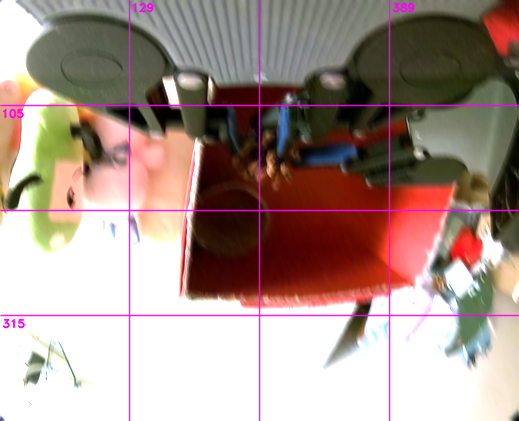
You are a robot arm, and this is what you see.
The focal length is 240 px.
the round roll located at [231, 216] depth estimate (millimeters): 266
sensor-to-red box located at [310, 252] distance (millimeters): 299
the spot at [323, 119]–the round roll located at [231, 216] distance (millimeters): 201
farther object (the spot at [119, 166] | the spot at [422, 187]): spot at [422, 187]
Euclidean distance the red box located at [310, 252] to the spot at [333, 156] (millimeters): 168
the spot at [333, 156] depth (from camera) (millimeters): 157
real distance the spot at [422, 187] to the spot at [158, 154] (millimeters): 326
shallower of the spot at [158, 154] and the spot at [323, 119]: spot at [323, 119]
